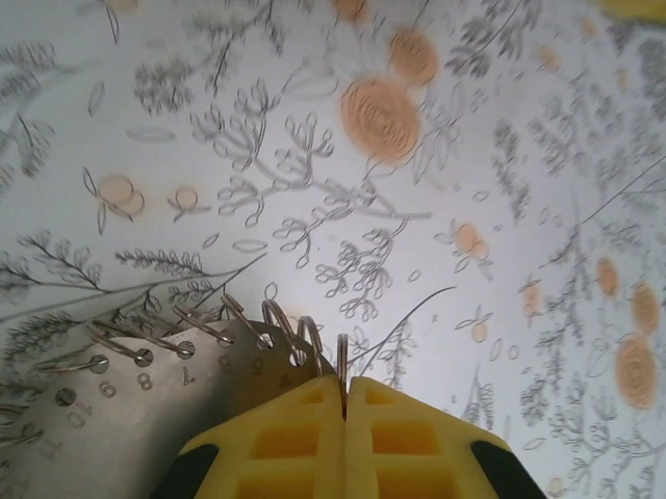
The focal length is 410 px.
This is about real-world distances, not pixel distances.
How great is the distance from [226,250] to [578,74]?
24.8 centimetres

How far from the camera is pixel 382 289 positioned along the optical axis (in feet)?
0.526

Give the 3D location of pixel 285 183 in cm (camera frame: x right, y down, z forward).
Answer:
(-1.9, -2.5, 14.9)

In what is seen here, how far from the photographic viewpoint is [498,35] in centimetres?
22.2

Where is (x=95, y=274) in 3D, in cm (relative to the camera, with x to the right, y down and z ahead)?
(-7.0, 0.7, 11.7)

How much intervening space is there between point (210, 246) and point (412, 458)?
9.6 centimetres

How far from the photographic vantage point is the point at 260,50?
0.154 m

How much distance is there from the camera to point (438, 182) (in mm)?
183

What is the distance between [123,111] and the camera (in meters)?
0.128

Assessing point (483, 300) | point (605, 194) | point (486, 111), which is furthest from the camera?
point (605, 194)

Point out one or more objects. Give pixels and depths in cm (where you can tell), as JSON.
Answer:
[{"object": "end ring", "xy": [342, 357]}, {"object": "round flat grey-brown plate", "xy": [126, 426], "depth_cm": 10.6}]

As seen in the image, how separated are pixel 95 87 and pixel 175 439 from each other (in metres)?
0.108

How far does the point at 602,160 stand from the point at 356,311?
198mm

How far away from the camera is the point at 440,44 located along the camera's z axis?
200mm

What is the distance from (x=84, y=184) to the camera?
0.120 metres

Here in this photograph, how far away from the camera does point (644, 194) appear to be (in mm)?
264

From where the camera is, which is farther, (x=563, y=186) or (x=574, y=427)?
(x=563, y=186)

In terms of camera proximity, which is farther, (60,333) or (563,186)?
(563,186)
